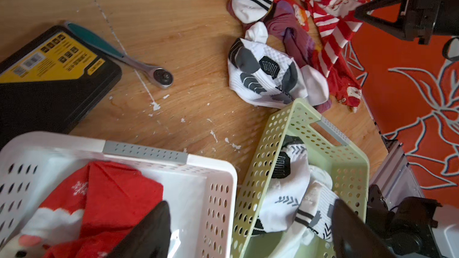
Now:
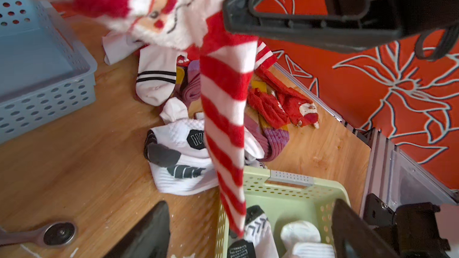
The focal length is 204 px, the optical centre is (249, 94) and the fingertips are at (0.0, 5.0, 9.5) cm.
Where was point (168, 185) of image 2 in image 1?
[238, 87]
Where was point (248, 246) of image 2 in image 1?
[286, 159]
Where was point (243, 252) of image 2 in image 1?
[281, 161]
